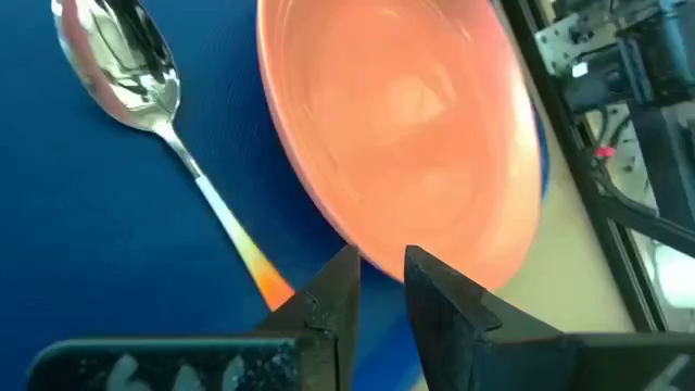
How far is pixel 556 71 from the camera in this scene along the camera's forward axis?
0.445 meters

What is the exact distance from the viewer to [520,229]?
23.5 centimetres

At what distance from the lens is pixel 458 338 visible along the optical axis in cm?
6.3

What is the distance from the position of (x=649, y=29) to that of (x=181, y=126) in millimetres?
425

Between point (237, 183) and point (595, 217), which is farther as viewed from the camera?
point (595, 217)

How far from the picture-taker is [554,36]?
0.460 meters

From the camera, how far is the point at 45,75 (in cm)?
12.5

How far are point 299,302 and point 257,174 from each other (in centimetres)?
10.9

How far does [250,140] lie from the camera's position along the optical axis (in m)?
0.168

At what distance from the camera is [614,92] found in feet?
1.253

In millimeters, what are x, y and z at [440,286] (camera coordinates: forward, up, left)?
(76, -19, -19)

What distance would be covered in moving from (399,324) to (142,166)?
0.158 m

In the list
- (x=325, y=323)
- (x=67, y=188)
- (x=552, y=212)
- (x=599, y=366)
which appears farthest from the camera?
(x=552, y=212)

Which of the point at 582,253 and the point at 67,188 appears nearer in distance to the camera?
the point at 67,188

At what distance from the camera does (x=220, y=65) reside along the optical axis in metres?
0.164

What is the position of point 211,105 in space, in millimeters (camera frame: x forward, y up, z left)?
(158, 43, 63)

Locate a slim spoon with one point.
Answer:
(151, 103)

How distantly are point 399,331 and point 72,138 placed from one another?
0.595 ft
